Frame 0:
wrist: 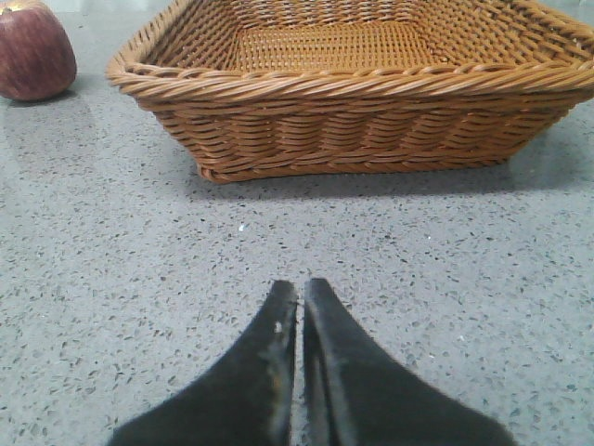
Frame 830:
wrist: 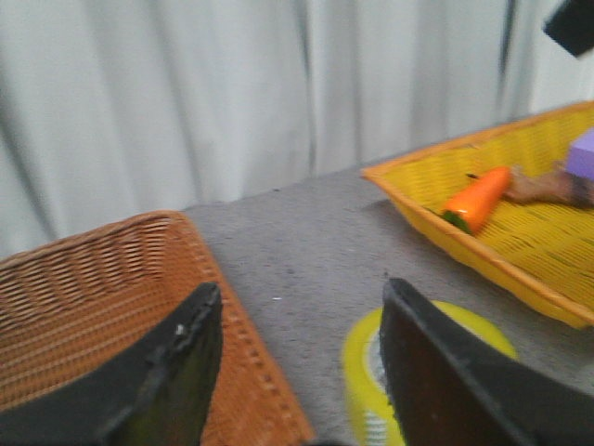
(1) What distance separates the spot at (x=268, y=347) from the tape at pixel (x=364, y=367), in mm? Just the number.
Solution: 111
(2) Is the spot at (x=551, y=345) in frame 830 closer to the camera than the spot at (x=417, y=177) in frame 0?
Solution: No
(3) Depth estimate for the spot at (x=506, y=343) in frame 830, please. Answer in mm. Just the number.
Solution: 315
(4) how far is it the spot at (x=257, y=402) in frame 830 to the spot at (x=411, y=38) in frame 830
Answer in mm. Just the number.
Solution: 515
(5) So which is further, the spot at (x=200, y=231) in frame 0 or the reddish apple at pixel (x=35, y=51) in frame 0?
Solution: reddish apple at pixel (x=35, y=51) in frame 0
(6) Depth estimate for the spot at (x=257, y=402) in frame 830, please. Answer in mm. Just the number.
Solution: 281
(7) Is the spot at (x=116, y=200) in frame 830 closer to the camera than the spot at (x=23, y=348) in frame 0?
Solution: No
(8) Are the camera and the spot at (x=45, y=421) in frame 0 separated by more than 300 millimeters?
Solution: No
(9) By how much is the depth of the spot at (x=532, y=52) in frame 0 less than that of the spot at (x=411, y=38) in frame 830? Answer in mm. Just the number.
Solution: 349
